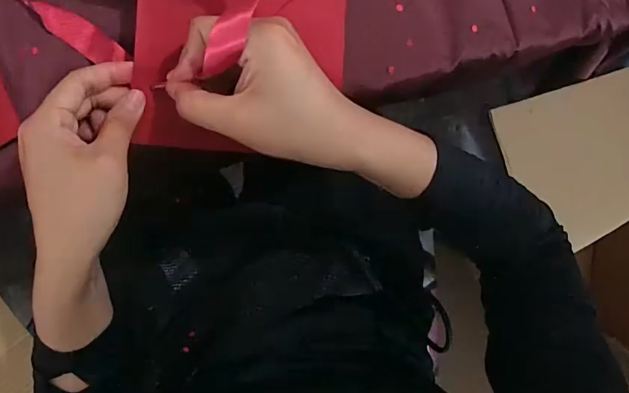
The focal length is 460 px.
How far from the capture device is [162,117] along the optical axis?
0.883 feet

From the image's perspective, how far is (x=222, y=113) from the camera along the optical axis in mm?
238

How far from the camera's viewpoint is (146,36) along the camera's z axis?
9.82 inches

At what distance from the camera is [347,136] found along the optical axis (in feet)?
0.841

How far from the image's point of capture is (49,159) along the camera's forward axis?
209 millimetres

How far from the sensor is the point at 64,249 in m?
0.222

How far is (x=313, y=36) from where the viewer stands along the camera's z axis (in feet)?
0.943

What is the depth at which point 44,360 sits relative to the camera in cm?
28.1
